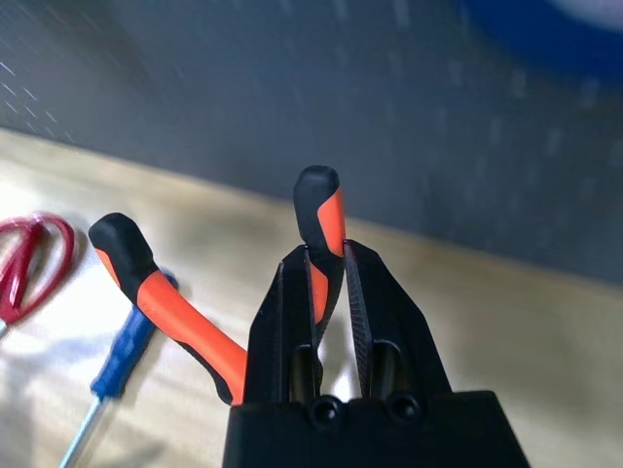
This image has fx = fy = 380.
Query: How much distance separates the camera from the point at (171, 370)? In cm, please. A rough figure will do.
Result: Estimated at 26 cm.
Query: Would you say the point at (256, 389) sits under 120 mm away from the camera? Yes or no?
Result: Yes.
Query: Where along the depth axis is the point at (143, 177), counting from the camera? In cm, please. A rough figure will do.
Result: About 35 cm.
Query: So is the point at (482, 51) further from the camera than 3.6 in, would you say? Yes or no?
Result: Yes.
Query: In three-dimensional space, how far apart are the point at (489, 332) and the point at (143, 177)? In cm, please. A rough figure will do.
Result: Best guess: 31 cm.
